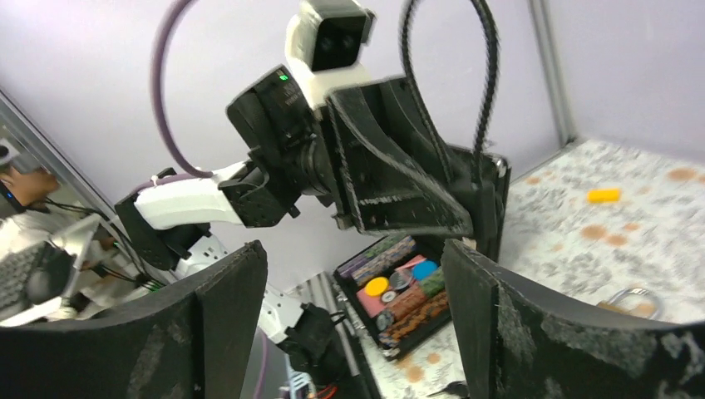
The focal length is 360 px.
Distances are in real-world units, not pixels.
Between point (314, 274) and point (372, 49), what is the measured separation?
1.790 ft

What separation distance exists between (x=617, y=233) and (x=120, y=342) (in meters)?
0.736

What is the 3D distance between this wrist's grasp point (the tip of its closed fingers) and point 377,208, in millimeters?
95

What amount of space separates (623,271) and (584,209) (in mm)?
171

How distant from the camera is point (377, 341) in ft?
1.976

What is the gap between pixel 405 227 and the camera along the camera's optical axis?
230mm

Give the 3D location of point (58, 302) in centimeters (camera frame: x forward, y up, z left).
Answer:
(57.9, -16.2, 48.5)

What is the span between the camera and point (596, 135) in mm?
860

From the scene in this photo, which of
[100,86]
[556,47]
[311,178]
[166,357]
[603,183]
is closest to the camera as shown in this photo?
[166,357]

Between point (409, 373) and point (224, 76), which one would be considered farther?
point (224, 76)

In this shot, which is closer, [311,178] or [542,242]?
[311,178]

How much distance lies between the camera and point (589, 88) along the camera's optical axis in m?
0.807

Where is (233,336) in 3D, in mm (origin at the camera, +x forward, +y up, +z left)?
(109, -40, 37)

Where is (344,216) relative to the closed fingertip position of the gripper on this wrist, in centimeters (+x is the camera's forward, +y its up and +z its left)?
(10.5, 0.9, 0.7)

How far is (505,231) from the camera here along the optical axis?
2.427 feet

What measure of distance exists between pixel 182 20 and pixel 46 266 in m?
0.495

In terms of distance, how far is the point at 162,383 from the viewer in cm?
7.1

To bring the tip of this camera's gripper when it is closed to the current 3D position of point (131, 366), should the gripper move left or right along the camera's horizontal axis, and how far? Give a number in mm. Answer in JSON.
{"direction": "left", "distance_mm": 38}

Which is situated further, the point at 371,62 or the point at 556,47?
the point at 556,47

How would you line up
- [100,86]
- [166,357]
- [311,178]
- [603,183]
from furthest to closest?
[603,183] → [100,86] → [311,178] → [166,357]

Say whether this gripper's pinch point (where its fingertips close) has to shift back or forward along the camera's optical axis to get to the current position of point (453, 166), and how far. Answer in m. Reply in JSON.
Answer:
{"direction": "forward", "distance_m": 0.073}

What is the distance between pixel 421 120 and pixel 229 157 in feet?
1.904

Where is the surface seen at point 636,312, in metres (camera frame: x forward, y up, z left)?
(0.489, -0.151, -0.386)

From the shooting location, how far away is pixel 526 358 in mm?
76

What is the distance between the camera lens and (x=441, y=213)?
205 mm

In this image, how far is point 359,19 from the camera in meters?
0.237

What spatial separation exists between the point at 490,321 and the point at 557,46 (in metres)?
0.933
